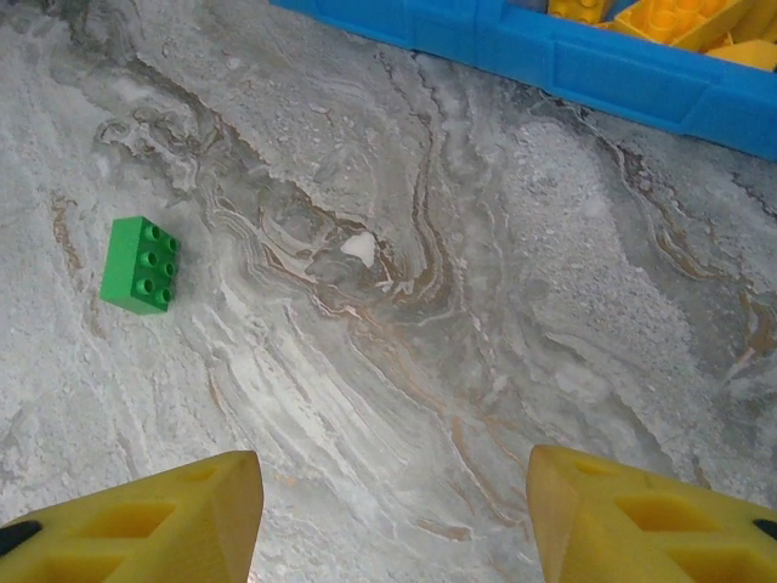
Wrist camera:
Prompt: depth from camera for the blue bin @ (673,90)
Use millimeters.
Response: 209 millimeters

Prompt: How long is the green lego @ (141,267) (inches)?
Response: 2.0 inches

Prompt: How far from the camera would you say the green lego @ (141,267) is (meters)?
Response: 0.258 meters

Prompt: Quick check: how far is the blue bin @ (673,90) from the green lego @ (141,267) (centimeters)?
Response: 27.8 centimeters

